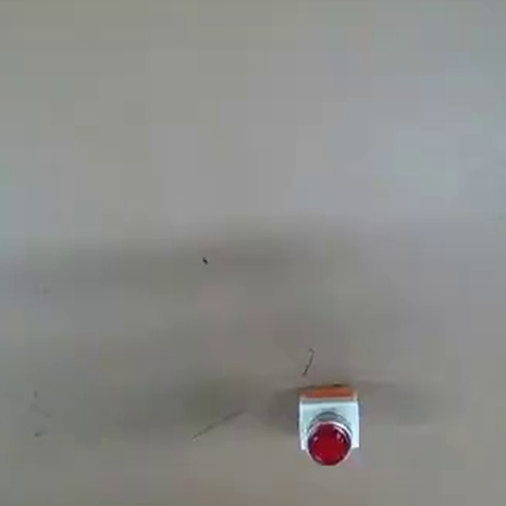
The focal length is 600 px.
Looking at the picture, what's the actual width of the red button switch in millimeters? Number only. 24
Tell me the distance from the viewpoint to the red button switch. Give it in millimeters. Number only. 340
